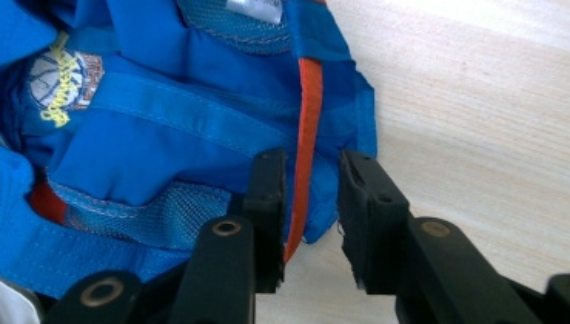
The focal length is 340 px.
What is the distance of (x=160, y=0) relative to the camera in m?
0.111

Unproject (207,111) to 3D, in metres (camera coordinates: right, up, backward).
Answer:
(-0.026, 0.017, -0.112)

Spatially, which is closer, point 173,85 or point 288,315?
point 173,85

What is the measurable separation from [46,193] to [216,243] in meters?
0.112

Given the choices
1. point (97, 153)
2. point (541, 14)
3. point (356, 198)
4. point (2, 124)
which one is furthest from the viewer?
point (2, 124)

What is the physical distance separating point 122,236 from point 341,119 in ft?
0.346

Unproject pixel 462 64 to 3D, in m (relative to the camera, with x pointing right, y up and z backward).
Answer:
(0.075, 0.041, -0.140)

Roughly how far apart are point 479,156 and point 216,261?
0.126 m

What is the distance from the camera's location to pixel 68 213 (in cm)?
13.5

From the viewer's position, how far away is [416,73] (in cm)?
14.3

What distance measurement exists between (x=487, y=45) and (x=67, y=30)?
0.189 m

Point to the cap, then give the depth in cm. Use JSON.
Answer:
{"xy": [170, 114], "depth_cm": 10.8}

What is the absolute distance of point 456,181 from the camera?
5.65 inches

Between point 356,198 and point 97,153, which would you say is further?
point 97,153

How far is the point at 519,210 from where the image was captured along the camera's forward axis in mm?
141

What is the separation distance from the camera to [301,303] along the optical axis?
15.7 centimetres

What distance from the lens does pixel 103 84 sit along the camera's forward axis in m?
0.109

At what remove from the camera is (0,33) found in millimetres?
142
